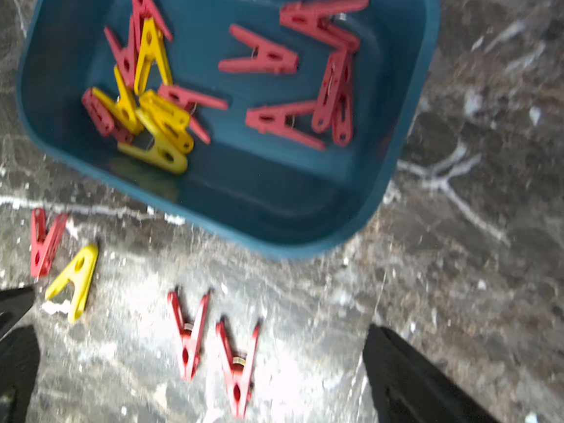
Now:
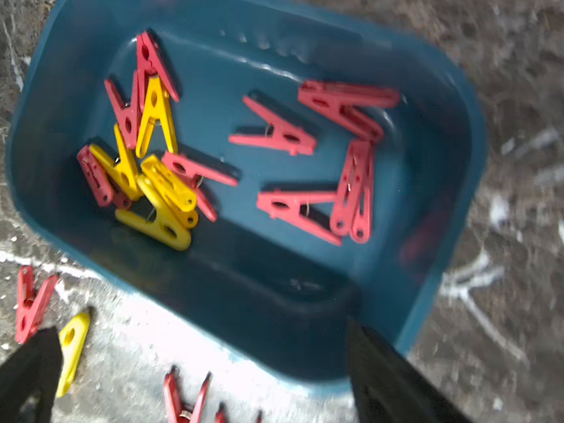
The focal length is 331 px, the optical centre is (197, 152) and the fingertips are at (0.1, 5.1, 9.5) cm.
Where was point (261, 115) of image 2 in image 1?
[246, 40]
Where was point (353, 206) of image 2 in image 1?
[332, 108]
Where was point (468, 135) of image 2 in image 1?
[423, 16]
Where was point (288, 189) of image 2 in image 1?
[274, 104]
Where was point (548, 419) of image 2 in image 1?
[530, 293]
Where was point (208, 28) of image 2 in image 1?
out of view
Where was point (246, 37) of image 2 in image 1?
out of view
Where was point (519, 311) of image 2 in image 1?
[497, 194]
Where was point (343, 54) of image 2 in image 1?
out of view
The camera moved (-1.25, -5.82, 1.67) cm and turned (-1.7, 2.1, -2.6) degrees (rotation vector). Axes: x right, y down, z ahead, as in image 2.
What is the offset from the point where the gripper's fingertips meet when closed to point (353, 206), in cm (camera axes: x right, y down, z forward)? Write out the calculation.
In image 1: (332, 108)
Lens distortion: small
With the camera's turn undone = (332, 108) rotated by (1.7, -2.1, 2.6) degrees = (321, 105)
Parallax in y = 105 − 206 = -101 px
Pixels from centre = 105 − 152 = -47 px
Depth = (focal length × move down − pixels from centre × move ahead) ÷ parallax = (331 × (-5.82) − (-47) × 1.67) ÷ (-101) = (-1926.42 − (-78.49)) ÷ (-101) = -1847.93 ÷ (-101) = 18.3 cm
Right of the camera ≈ 8.6 cm
Down from the camera ≈ 2.8 cm
Offset = (right, down, depth) − fingertips = (8.6, 2.8, 18.3) − (0.1, 5.1, 9.5) = (8.5, -2.3, 8.8) cm
Between the fingers? no
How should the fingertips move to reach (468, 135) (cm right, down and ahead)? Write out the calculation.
In image 1: (423, 16)
Lens distortion: small
With the camera's turn undone = (423, 16) rotated by (1.7, -2.1, 2.6) degrees = (414, 18)
Parallax in y = 18 − 135 = -117 px
Pixels from centre = 18 − 152 = -134 px
Depth = (focal length × move down − pixels from centre × move ahead) ÷ parallax = (331 × (-5.82) − (-134) × 1.67) ÷ (-117) = (-1926.42 − (-223.78)) ÷ (-117) = -1702.64 ÷ (-117) = 14.6 cm
Right of the camera = (x − centre x) × depth ÷ focal length = (468 − 197) × 14.6 ÷ 331 = 12.0 cm
Down from the camera = (y − centre y) × depth ÷ focal length = (135 − 152) × 14.6 ÷ 331 = -0.7 cm
Offset = (right, down, depth) − fingertips = (12.0, -0.7, 14.6) − (0.1, 5.1, 9.5) = (11.9, -5.8, 5.1) cm
Between the fingers? no
